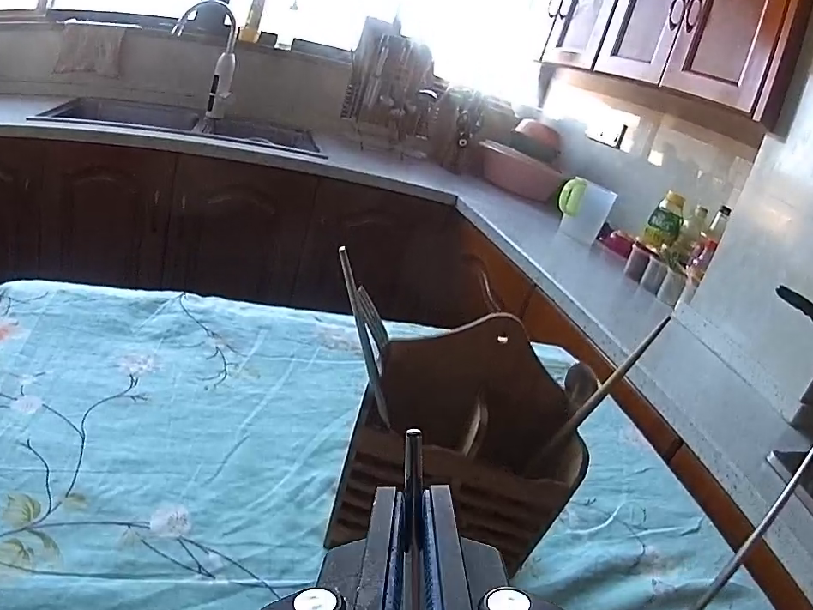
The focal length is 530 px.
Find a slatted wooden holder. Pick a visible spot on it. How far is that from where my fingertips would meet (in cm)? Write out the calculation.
Where the fingertips would meet: at (405, 504), depth ≈ 13.1 cm
Slatted wooden holder: at (439, 382), depth ≈ 35.4 cm
Forward = object depth − fingertip depth = 35.4 − 13.1 = 22.3 cm
Right of the fingertips ≈ 2.2 cm
Down from the fingertips ≈ -2.4 cm
Distance = √(forward² + right² + down²) = √(22.3² + 2.2² + (-2.4)²) = 22.5 cm
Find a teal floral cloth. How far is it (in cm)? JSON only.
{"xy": [124, 468], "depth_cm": 35.8}
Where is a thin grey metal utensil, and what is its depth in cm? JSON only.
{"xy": [582, 413], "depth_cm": 33.9}
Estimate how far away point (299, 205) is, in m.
1.245
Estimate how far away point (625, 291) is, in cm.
105.3
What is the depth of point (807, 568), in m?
0.420
